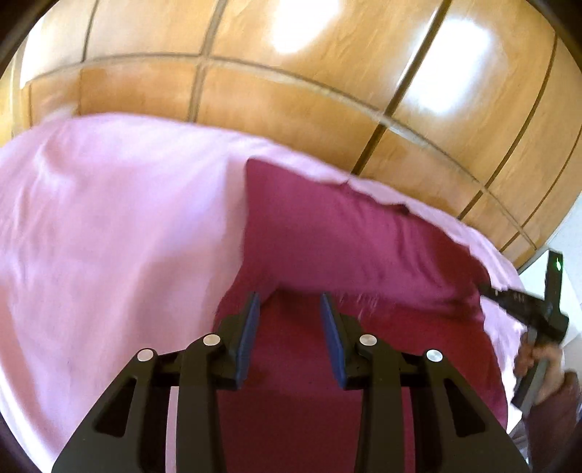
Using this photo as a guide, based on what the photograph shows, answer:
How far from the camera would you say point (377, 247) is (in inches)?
9.18

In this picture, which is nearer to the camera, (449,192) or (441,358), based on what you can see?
(441,358)

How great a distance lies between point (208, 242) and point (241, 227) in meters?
0.04

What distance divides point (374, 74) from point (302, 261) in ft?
1.27

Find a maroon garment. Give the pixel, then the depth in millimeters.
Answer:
(345,236), 226 millimeters

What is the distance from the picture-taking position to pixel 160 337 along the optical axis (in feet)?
0.47

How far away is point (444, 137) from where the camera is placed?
0.38 meters

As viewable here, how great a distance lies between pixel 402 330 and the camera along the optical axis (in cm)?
20.7

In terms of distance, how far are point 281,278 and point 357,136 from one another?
14.64 inches

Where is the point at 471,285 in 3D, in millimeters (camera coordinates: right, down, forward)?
(260, 63, 240)

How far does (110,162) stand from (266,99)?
311mm

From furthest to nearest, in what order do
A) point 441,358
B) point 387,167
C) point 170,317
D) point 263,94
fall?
1. point 387,167
2. point 263,94
3. point 170,317
4. point 441,358

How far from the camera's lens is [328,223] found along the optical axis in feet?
0.75

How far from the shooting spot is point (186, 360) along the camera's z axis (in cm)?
6.2

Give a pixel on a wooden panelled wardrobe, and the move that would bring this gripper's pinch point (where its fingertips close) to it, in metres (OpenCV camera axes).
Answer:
(291, 91), offset (0.001, -0.328, 0.233)

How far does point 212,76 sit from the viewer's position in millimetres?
339

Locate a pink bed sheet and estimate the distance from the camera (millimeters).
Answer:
(109, 218), 190 millimeters

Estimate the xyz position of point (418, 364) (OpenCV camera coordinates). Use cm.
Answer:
(5.0, 4.7, 6.8)

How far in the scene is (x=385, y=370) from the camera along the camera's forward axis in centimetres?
6.0

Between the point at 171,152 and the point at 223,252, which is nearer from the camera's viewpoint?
the point at 223,252
